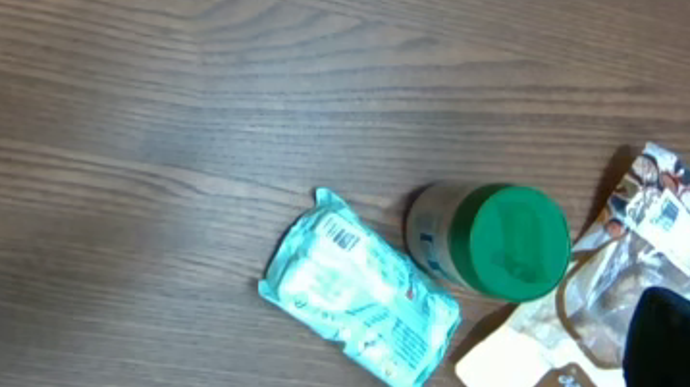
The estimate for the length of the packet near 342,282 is 12.2 centimetres.
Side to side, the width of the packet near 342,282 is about 6.8 centimetres.
